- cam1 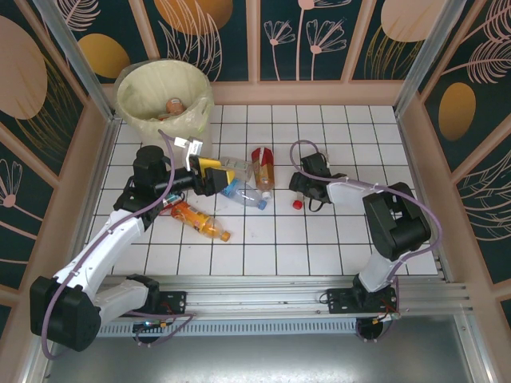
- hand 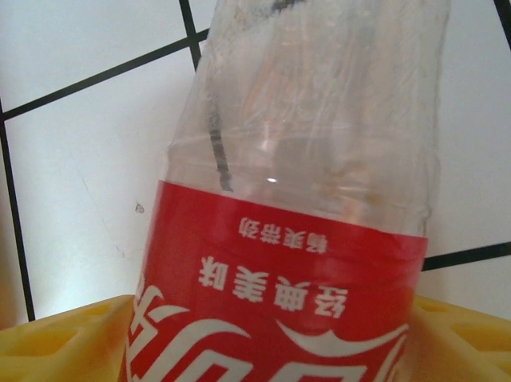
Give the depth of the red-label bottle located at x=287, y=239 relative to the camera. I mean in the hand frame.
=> Approximately 5.7 cm.
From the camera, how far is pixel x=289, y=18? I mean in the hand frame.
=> It's roughly 11.6 cm from the lens.
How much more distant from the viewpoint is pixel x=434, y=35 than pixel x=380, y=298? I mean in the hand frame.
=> Roughly 4.0 cm.
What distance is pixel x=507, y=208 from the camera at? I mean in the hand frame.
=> Roughly 9.3 cm.
